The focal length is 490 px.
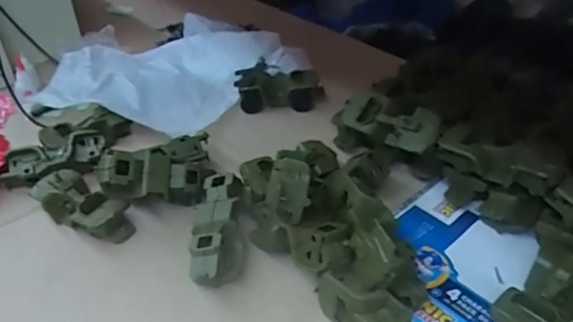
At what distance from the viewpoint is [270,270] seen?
2.230 feet

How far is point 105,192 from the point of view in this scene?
2.503 ft

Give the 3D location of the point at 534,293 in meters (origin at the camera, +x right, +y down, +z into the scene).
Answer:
(0.308, 0.165, 0.605)

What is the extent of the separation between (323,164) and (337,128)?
0.097 metres

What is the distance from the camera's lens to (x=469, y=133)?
0.768 m

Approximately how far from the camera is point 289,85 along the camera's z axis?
104.2 cm

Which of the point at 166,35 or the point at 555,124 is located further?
the point at 166,35

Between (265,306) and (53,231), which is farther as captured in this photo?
(53,231)

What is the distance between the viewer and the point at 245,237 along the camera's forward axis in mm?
698

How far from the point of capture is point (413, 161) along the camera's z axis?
865mm

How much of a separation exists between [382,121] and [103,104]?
0.569 metres

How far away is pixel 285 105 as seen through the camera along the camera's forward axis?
1.066 m

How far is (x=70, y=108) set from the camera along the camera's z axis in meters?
0.991

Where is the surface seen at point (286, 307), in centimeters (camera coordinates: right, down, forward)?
(0.0, 19.5, 64.9)

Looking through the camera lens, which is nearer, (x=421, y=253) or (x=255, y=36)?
(x=421, y=253)

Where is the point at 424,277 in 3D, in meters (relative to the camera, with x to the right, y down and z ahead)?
(0.203, 0.171, 0.716)

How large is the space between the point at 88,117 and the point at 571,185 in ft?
2.829

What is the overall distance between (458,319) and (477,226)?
195 millimetres

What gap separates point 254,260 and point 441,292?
0.891 feet

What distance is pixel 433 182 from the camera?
0.871 metres

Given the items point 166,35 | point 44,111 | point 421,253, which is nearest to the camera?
point 421,253

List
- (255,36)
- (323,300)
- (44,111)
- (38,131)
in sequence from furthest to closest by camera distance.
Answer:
(255,36), (44,111), (38,131), (323,300)

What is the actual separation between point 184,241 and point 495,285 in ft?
1.497
